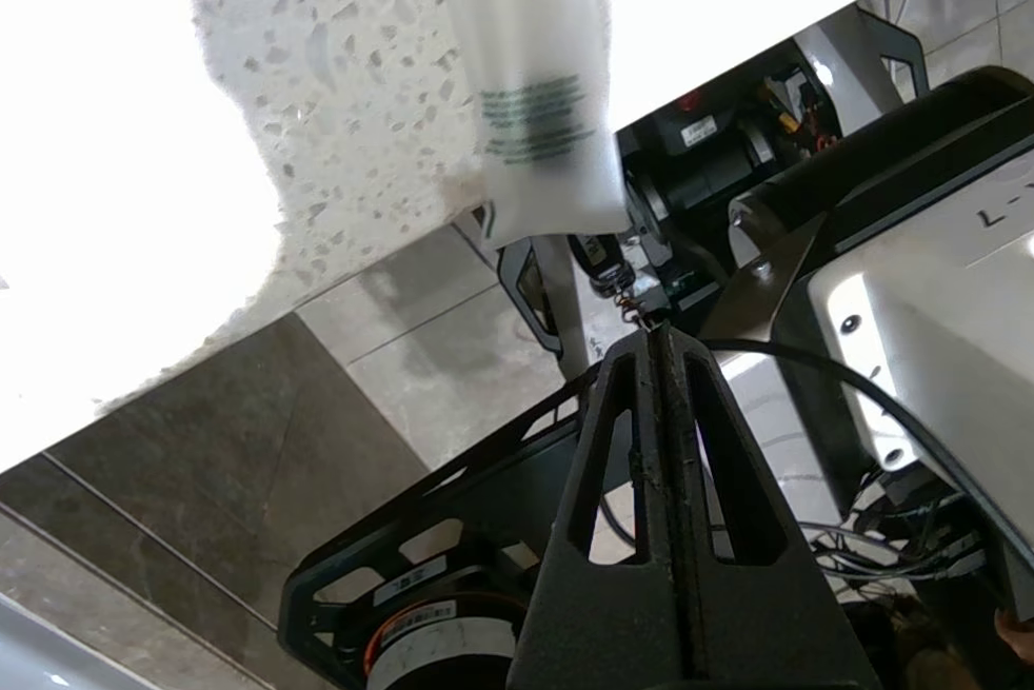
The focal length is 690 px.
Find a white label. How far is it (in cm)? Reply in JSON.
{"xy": [433, 567], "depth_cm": 33.0}
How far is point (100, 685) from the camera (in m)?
0.557
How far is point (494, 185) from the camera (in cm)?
16.8
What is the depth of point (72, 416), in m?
0.188
